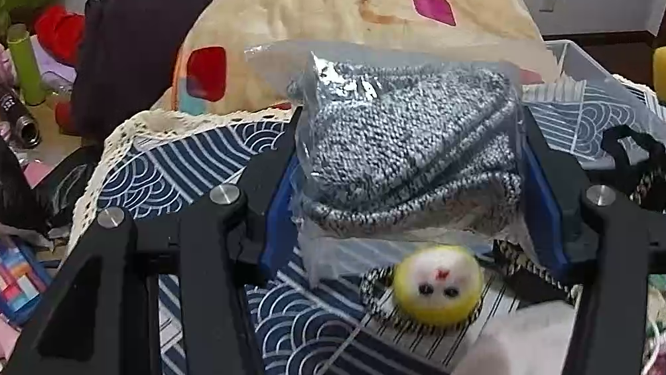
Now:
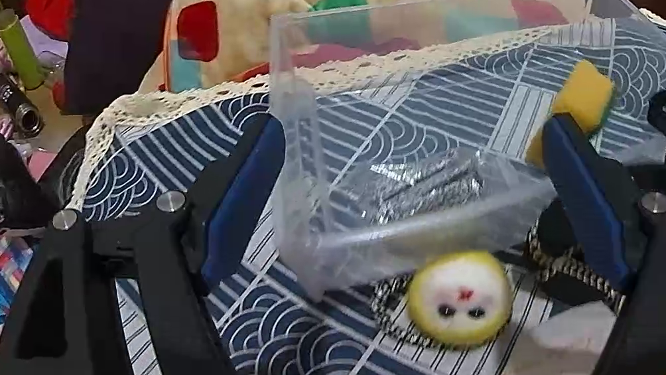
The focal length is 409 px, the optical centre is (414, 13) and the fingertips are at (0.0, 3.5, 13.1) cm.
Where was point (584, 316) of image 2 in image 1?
[547, 312]
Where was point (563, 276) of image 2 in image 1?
[527, 273]
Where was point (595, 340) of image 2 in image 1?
[557, 330]
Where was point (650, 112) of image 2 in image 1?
[603, 141]
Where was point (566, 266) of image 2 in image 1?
[529, 263]
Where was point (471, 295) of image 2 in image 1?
[447, 274]
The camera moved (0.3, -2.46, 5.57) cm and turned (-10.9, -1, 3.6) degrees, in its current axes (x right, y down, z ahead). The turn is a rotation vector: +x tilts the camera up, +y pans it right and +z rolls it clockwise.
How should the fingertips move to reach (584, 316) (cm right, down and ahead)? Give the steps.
Same point in image 1: (547, 312)
Lens distortion: too large to triangulate
Depth ≈ 14.6 cm
Right of the camera ≈ 8.3 cm
Down from the camera ≈ 14.9 cm
From the fingertips = (right, down, depth) - fingertips = (8.3, 14.9, 14.6) - (0.0, 3.5, 13.1) = (8.3, 11.4, 1.5) cm
Would closing now pinch that exact spot? no
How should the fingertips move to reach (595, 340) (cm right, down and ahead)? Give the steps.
Same point in image 1: (557, 330)
Lens distortion: too large to triangulate
Depth ≈ 12.5 cm
Right of the camera ≈ 8.1 cm
Down from the camera ≈ 14.6 cm
From the fingertips = (right, down, depth) - fingertips = (8.1, 14.6, 12.5) - (0.0, 3.5, 13.1) = (8.1, 11.1, -0.6) cm
Would closing now pinch that exact spot? no
